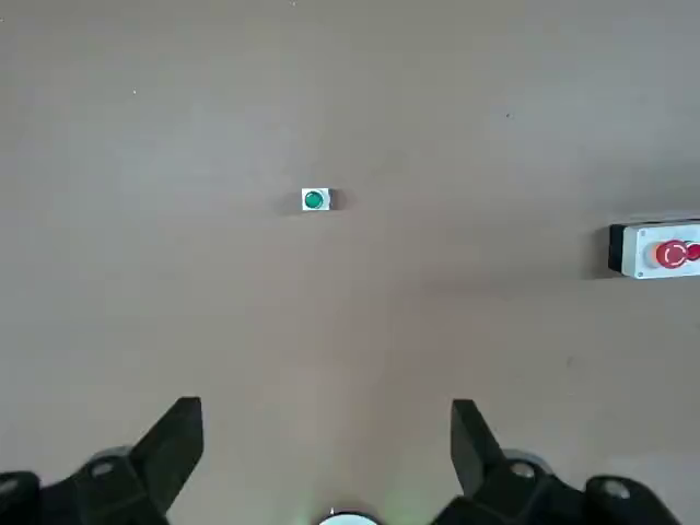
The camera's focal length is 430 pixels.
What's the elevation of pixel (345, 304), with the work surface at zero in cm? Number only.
0.0
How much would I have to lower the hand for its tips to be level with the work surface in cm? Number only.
49.1
